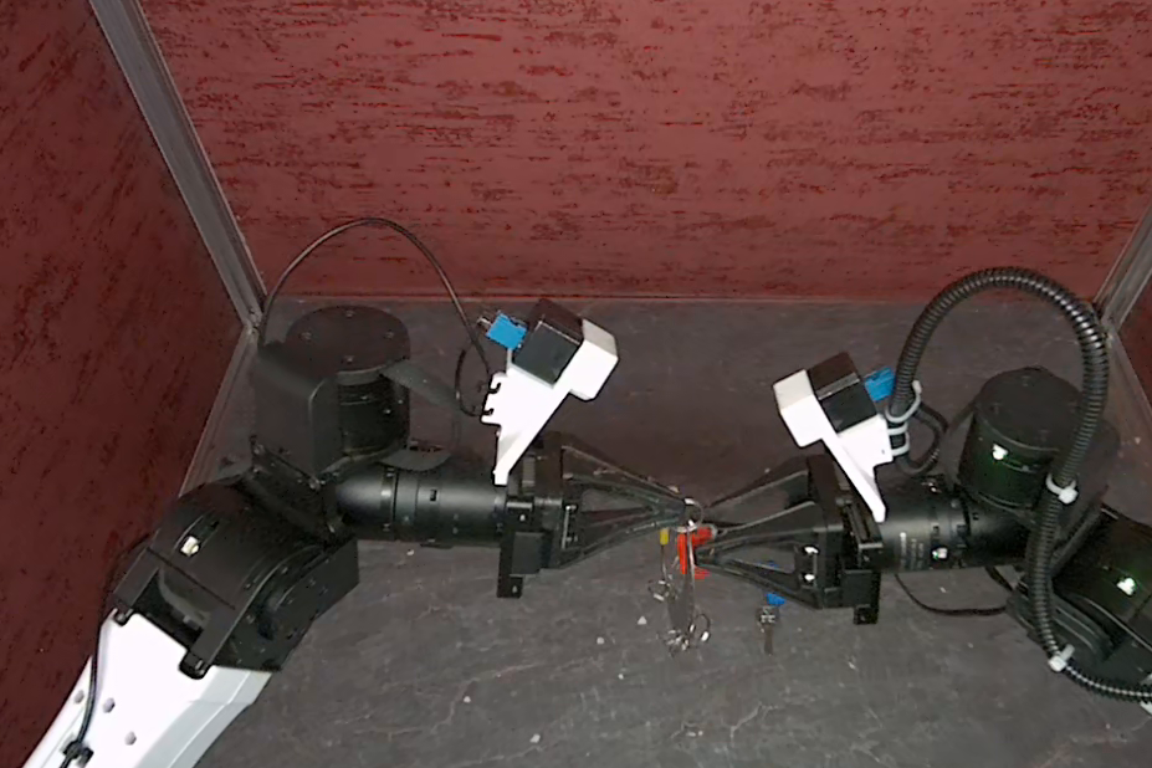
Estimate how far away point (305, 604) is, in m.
0.422
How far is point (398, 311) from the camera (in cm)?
122.5
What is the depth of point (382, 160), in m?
1.095
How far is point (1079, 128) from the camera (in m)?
1.059
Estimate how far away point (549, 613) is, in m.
0.954
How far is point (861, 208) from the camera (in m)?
1.145
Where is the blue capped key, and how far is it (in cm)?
(773, 602), 95.1 cm
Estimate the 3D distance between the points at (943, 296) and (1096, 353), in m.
0.071
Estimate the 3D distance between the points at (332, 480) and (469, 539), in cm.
8.6
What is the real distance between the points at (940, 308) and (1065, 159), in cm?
79.7
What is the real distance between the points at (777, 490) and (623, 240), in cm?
70.0
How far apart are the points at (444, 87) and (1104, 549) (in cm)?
82.2
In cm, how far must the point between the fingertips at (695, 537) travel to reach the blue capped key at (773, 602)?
44.1
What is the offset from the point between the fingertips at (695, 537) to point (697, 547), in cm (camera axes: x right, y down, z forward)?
0.1, 0.4, -1.3
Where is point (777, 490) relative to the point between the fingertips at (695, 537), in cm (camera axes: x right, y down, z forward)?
5.0, -2.9, 0.0
